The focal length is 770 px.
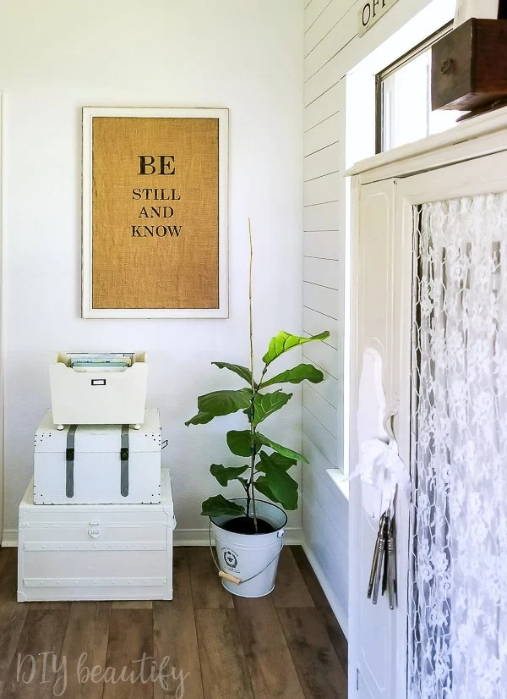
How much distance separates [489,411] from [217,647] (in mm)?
1971

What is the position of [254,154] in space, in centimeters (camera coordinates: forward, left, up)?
(355, -1, 90)

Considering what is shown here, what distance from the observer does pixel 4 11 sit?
3396mm

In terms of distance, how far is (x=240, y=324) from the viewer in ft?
11.8

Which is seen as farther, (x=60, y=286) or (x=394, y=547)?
(x=60, y=286)

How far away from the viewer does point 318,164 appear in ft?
10.5

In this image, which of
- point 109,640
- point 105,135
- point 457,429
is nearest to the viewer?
point 457,429

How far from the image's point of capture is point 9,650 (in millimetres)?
2633

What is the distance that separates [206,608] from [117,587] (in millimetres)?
371

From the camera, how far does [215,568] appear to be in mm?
3387

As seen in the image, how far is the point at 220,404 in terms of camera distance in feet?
9.87

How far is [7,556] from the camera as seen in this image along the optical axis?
11.4 feet

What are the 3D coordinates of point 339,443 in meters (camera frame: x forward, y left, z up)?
(2.90, -0.32, -0.35)

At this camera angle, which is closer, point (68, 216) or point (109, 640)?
point (109, 640)

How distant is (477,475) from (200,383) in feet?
8.61

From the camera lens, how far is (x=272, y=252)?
3.58m

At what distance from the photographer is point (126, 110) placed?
11.3ft

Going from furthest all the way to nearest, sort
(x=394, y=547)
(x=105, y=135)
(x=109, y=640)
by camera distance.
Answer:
1. (x=105, y=135)
2. (x=109, y=640)
3. (x=394, y=547)

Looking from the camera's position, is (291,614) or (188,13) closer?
(291,614)

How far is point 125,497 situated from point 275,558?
661 mm

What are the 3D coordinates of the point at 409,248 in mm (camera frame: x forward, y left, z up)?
(1223, -248, 161)

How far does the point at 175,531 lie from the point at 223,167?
1.72 m

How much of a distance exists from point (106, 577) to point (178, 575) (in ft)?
1.21
